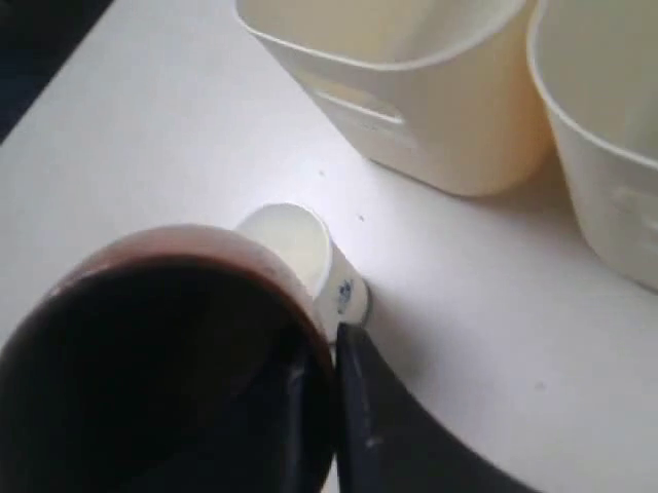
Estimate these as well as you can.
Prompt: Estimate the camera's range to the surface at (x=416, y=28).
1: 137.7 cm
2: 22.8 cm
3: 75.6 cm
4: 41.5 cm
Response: 4: 41.5 cm

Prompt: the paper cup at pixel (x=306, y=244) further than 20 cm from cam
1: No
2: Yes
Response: 2: Yes

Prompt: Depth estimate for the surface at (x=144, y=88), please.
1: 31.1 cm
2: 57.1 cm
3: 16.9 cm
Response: 2: 57.1 cm

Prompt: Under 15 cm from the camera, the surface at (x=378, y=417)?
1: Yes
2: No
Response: 1: Yes

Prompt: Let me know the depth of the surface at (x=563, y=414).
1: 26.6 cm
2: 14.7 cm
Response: 1: 26.6 cm

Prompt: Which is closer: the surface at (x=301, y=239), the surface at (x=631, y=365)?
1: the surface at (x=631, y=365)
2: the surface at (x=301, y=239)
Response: 1: the surface at (x=631, y=365)

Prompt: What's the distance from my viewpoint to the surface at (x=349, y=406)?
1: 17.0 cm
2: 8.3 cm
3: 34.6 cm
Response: 2: 8.3 cm

